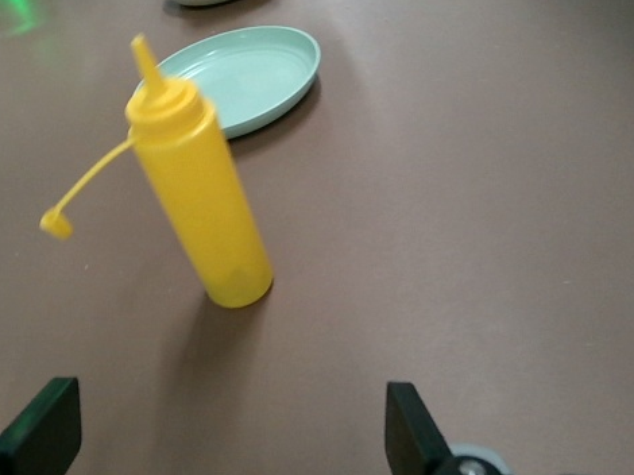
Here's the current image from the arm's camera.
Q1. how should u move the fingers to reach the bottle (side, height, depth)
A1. 3.3 centimetres to the left, 7.9 centimetres up, 9.4 centimetres forward

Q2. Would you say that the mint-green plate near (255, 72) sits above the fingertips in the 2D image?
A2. Yes

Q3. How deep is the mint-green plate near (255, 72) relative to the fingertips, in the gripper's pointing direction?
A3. 41.0 centimetres

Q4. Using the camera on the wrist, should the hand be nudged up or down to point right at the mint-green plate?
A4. Up

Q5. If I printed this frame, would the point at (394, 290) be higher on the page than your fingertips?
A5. Yes

